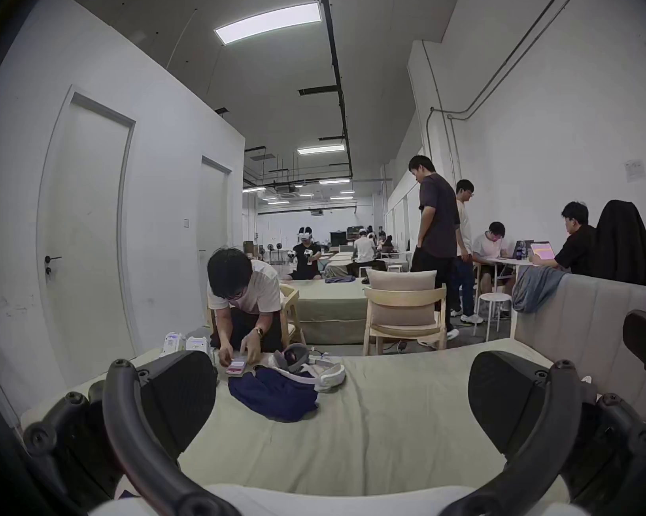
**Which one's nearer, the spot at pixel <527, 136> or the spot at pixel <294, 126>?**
The spot at pixel <527, 136>.

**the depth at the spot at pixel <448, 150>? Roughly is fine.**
10 feet.

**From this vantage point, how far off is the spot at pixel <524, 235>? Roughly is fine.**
7 feet.

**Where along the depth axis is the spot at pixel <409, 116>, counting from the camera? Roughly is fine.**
20 feet.

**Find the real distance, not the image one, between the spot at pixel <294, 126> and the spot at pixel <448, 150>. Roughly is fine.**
19 feet.

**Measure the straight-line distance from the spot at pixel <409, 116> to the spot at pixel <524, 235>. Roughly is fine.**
20 feet.

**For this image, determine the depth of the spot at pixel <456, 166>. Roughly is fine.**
10 feet.

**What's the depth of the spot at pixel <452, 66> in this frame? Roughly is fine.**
9 feet.

